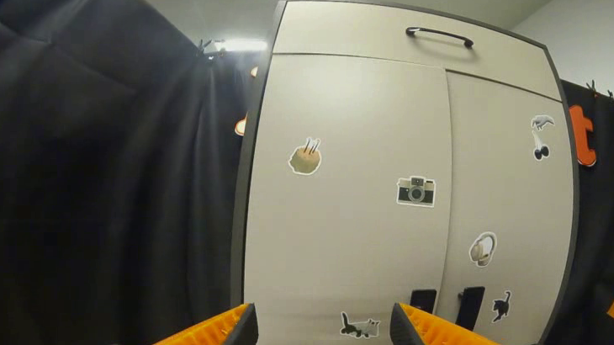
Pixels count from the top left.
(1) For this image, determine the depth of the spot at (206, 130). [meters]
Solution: Somewhere near 0.683 m.
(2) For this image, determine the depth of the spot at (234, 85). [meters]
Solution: Somewhere near 0.697 m.
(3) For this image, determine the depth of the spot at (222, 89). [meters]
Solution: Somewhere near 0.697 m.
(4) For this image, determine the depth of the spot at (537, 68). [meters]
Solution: Somewhere near 0.275 m.
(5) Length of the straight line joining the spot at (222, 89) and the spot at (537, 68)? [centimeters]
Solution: The distance is about 73.2 cm.
